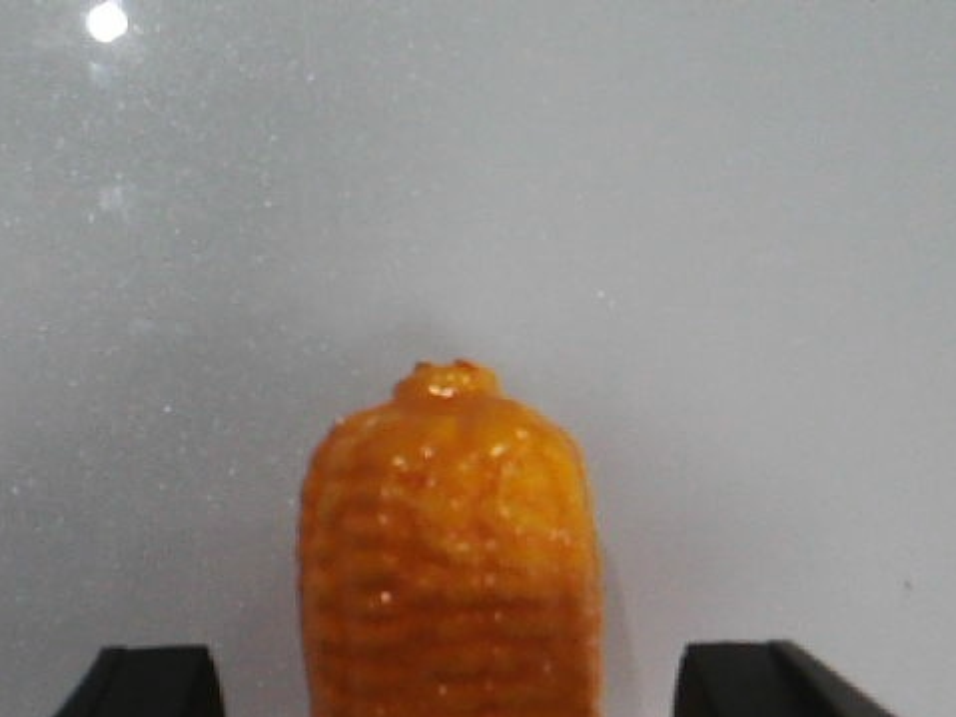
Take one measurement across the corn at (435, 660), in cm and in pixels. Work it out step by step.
Physical size ~ 3.9 cm
Opposite edges: (306, 661), (600, 659)
Size in the image = sqrt((600 - 306)**2 + (661 - 659)**2) = 294 px
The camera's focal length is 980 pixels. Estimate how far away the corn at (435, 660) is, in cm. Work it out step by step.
Distance from the camera = focal length * physical size / size in the image = 980 * 3.9 / 294 = 13.0 cm
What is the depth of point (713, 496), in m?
0.17
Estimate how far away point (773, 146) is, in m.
0.17
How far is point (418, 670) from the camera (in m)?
0.12
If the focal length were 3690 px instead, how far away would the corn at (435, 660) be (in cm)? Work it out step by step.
Distance from the camera = focal length * physical size / size in the image = 3690 * 3.9 / 294 = 48.9 cm
